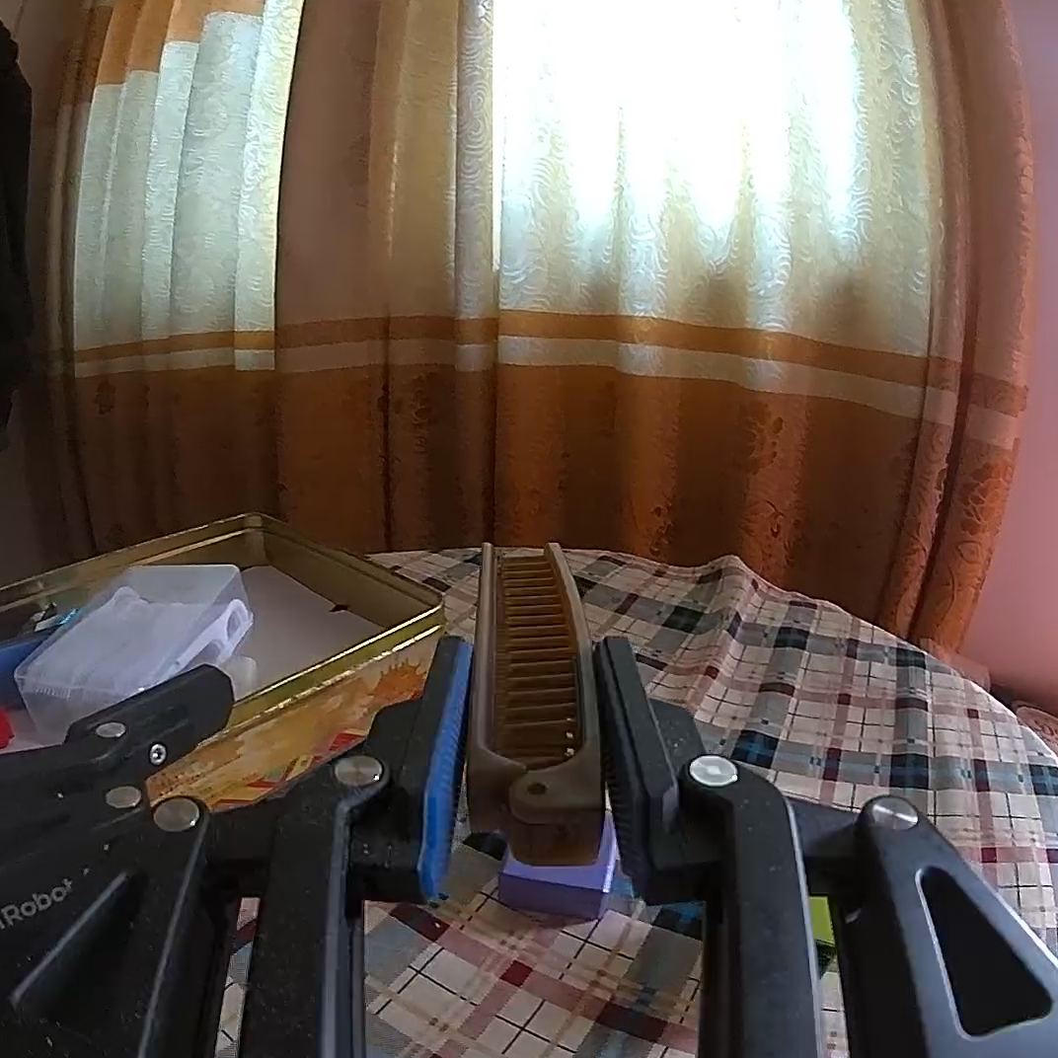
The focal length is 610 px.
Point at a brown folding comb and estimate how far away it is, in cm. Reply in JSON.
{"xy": [534, 751], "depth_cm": 9.4}
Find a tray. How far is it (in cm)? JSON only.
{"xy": [299, 720], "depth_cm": 22.8}
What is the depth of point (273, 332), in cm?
73.8
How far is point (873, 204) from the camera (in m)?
0.547
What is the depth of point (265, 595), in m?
0.372
